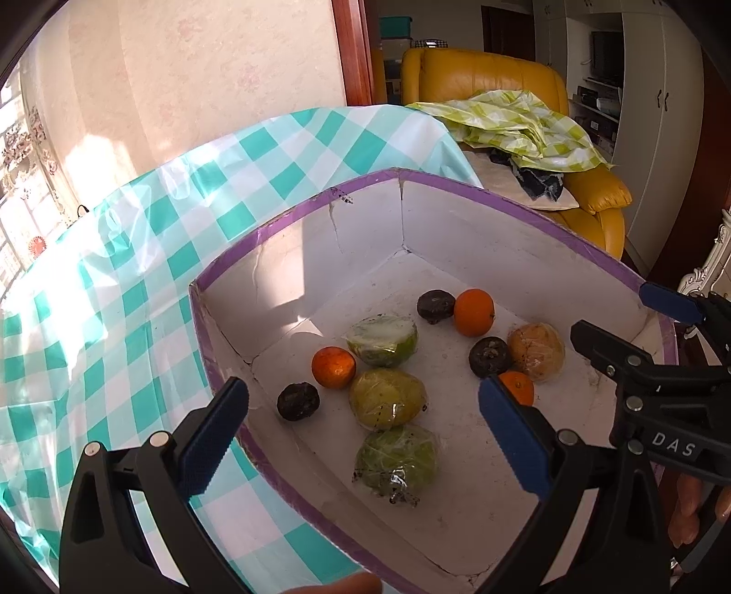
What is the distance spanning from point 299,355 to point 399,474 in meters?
0.153

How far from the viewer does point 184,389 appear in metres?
0.253

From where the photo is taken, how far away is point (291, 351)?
0.896 feet

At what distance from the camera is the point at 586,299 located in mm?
194

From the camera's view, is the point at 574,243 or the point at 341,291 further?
the point at 341,291

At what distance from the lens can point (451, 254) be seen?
305 millimetres

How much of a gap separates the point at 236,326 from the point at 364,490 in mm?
177

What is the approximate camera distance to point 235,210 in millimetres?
429

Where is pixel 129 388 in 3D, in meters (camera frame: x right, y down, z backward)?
(-0.302, 0.113, -0.254)

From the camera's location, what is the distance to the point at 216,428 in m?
0.077

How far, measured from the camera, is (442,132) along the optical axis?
27.3cm

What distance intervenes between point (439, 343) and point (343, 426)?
0.392 feet

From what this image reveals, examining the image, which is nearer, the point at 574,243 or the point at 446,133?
the point at 574,243

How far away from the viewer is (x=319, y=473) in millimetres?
170

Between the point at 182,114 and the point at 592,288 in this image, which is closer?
the point at 592,288

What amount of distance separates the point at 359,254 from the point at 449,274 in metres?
0.109

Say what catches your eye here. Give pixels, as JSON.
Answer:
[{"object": "teal-and-white checked cloth", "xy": [114, 293]}]

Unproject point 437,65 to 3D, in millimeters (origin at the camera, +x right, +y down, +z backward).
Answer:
(325, -1044, -893)
